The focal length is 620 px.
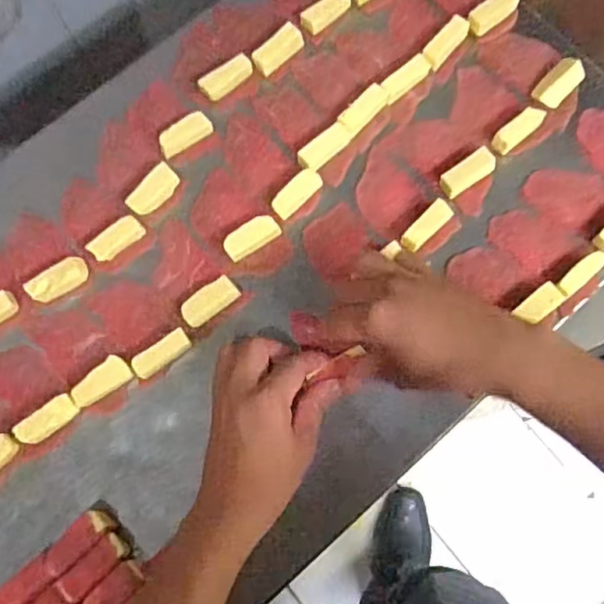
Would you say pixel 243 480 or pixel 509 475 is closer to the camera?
pixel 243 480

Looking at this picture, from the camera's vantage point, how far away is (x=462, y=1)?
59.1 centimetres

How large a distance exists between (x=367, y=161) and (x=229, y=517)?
0.316 meters

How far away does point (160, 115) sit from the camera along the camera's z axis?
0.571m

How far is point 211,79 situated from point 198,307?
0.673 ft

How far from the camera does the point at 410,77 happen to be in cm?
55.1

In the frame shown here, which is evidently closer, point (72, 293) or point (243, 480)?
point (243, 480)

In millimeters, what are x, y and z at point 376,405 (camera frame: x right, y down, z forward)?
(59, 82, 487)

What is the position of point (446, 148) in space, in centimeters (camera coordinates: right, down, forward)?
(12.7, -13.4, 53.5)

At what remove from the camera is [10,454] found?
485 mm

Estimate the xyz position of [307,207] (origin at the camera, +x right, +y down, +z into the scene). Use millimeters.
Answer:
(6, -81, 534)

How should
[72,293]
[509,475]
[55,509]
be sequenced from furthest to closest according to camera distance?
[509,475] > [72,293] > [55,509]

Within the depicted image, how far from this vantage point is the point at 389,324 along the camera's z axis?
39.1 cm

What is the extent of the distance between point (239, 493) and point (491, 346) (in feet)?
0.611

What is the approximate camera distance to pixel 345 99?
1.839 feet

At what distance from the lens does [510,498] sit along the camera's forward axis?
4.338 feet

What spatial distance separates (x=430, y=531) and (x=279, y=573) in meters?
0.910

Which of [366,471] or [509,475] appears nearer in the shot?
[366,471]

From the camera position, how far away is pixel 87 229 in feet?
1.766

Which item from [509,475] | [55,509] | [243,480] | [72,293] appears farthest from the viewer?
[509,475]

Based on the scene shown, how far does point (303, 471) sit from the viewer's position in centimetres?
44.0

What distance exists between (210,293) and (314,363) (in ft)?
0.345

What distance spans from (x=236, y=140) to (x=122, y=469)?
0.291 meters
